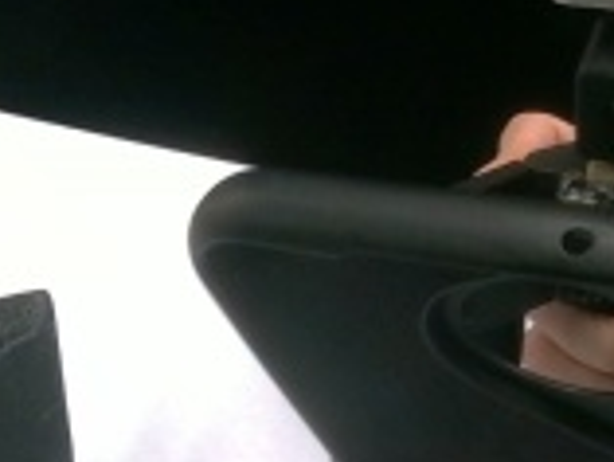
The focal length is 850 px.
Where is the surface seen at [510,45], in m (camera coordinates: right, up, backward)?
(0.214, 0.194, -0.882)

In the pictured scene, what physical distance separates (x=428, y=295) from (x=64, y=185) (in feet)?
1.290

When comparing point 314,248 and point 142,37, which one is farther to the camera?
point 142,37

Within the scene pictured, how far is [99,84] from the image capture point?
1.071 m

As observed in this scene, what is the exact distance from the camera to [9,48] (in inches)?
43.04

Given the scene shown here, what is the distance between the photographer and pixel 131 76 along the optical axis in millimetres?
1053

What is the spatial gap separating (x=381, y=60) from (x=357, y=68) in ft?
0.094

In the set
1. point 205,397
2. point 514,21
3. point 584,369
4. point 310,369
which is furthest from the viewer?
point 514,21

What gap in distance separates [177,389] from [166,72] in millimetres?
760

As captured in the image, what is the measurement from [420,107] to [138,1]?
348 mm

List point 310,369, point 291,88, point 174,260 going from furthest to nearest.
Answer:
point 291,88 > point 174,260 > point 310,369

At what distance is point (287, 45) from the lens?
3.172ft

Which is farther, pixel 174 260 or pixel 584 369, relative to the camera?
pixel 174 260

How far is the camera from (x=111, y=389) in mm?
318

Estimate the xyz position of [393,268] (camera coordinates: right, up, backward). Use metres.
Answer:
(0.009, -0.004, -0.091)

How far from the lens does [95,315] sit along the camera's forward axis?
0.360 metres

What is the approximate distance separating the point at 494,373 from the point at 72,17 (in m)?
1.020

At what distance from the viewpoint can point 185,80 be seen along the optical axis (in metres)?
1.030

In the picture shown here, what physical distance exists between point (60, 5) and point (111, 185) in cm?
65.3

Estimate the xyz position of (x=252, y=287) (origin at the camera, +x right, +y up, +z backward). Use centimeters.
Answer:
(-0.6, -0.7, -10.3)

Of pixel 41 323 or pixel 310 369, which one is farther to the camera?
pixel 310 369

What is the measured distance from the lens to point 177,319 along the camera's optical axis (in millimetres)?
366

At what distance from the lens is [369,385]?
11.7cm
